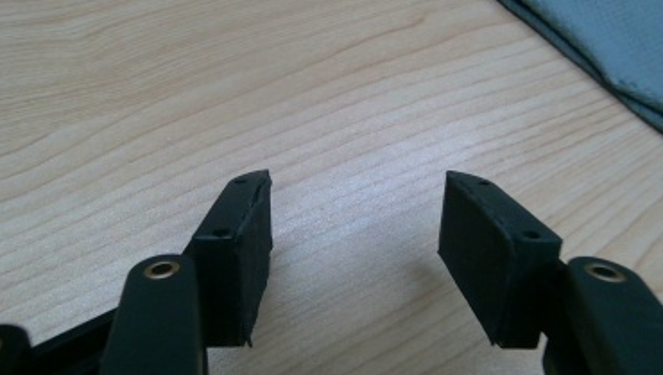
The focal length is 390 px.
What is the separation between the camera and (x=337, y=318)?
0.104m

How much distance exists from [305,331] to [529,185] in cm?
8.7

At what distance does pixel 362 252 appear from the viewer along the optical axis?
0.114 m

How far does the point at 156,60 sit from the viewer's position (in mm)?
150

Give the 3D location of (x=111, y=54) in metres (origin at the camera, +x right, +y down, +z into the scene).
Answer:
(-0.088, -0.053, 0.150)

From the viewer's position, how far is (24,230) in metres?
0.110

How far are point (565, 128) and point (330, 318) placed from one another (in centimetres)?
11.2

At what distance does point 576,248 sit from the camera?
11.9 centimetres

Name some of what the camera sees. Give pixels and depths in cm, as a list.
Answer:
- cloth (601, 26): 17.6 cm

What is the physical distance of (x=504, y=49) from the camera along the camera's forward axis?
0.550ft

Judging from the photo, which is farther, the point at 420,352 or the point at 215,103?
the point at 215,103

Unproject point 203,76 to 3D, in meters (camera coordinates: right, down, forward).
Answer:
(-0.050, -0.043, 0.147)

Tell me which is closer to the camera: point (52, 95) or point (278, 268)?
point (278, 268)

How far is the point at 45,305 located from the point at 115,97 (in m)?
0.075

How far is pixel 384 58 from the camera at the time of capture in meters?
0.160

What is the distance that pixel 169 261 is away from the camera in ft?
0.220

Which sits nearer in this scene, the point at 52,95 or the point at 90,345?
the point at 90,345
